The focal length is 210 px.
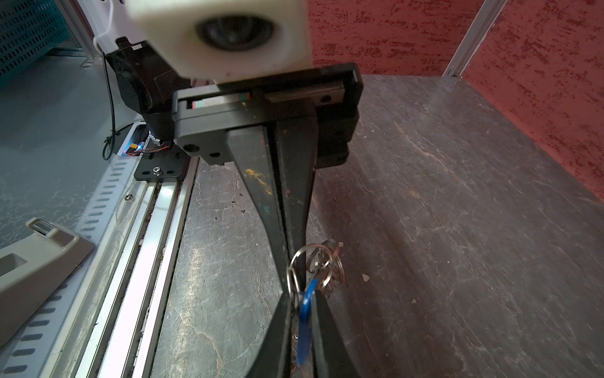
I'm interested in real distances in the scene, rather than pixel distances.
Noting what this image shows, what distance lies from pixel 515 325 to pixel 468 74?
674 millimetres

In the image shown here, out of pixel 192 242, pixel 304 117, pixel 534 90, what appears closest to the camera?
pixel 304 117

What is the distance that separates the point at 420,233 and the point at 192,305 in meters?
0.311

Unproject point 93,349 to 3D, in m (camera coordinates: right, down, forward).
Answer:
(-0.199, 0.148, 0.205)

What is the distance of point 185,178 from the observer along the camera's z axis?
1.101 feet

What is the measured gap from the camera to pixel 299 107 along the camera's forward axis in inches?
4.04

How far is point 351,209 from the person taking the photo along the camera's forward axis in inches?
12.82

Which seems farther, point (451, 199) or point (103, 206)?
point (451, 199)

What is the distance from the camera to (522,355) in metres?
0.230

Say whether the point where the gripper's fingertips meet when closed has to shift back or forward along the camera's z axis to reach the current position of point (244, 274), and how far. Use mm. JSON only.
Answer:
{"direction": "forward", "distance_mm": 162}

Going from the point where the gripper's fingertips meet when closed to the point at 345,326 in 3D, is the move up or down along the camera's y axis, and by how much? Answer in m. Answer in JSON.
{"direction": "down", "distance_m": 0.094}

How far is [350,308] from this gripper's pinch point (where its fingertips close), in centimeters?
18.0

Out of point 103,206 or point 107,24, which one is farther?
point 103,206

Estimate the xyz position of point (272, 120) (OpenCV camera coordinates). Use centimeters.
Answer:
(-1.2, -2.9, 10.1)

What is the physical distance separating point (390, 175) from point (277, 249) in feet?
1.069

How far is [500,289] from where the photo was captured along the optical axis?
0.270 metres

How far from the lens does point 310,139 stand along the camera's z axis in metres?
0.101

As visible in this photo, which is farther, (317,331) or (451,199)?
(451,199)

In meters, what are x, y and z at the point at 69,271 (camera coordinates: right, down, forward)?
(-0.257, 0.090, 0.237)

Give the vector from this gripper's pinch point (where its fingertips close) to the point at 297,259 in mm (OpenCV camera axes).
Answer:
(-1, -18, 6)

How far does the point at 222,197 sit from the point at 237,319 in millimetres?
157

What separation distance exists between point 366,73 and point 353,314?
0.651m

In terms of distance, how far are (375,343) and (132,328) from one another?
0.834ft

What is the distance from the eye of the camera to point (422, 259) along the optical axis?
0.286 metres

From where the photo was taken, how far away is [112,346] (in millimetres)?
209

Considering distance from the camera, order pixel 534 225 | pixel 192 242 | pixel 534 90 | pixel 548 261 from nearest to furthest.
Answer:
1. pixel 192 242
2. pixel 548 261
3. pixel 534 225
4. pixel 534 90

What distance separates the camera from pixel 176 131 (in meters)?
0.103
